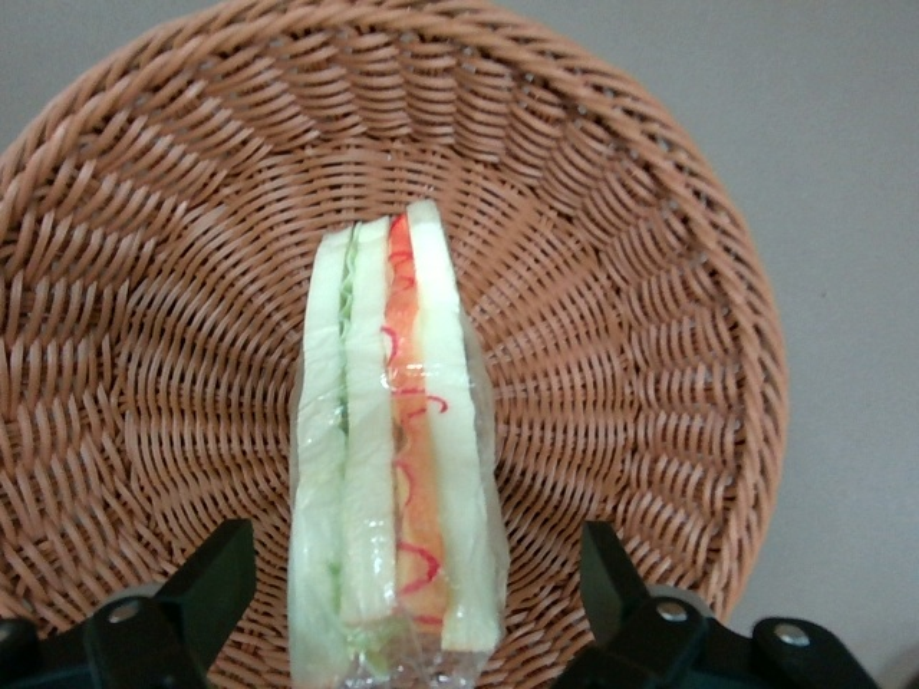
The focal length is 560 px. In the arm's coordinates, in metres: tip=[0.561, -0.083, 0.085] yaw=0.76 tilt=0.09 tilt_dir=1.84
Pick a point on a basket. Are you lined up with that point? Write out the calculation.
Basket: pixel (174, 190)
Where the gripper would land: (422, 530)
Error right in the image ~ -0.094 m
Error up in the image ~ 0.111 m
Image right, in the arm's axes = (cos(yaw), sin(yaw)) = (cos(0.76), sin(0.76)) = (0.725, 0.689)
Image up, in the arm's axes = (-sin(yaw), cos(yaw)) = (-0.689, 0.725)
Move = error right * image right + error up * image up = -0.094 * (0.725, 0.689) + 0.111 * (-0.689, 0.725) = (-0.145, 0.016) m
New position = tip + move = (0.561, -0.083) + (-0.145, 0.016) = (0.416, -0.067) m
Length of the move = sqrt((-0.145)**2 + 0.016**2) = 0.146 m
Lined up (within 0.02 m)? 0.146 >= 0.02, so no
